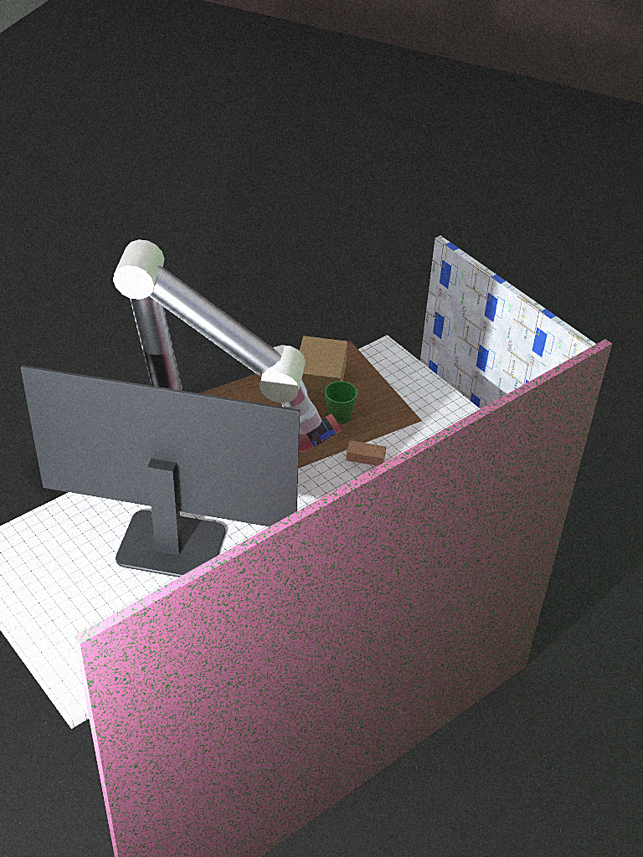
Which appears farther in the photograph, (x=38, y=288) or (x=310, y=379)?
(x=38, y=288)

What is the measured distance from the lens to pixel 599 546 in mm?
3744

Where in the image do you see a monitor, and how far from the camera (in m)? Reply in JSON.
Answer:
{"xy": [165, 460], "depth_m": 2.476}

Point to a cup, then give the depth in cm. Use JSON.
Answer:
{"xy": [341, 400], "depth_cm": 300.1}

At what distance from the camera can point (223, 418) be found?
2.356 m

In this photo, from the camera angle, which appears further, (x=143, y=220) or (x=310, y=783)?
(x=143, y=220)

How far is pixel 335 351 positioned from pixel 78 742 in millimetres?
1258

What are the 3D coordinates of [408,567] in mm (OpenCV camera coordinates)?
(190, 300, 2564)

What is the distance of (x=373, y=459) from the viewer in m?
2.862

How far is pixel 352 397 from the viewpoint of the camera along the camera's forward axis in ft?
9.746

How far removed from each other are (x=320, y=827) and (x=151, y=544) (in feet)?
3.040

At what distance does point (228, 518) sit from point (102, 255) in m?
2.471

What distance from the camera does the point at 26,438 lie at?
157.65 inches

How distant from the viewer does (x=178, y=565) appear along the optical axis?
2621 millimetres

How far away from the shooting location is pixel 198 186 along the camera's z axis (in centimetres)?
515.5

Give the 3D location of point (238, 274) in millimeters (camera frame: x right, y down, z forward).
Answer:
(-331, -614, 4708)

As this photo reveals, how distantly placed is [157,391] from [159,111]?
11.776ft

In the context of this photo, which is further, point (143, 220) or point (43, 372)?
point (143, 220)

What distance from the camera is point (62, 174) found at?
5.184 m
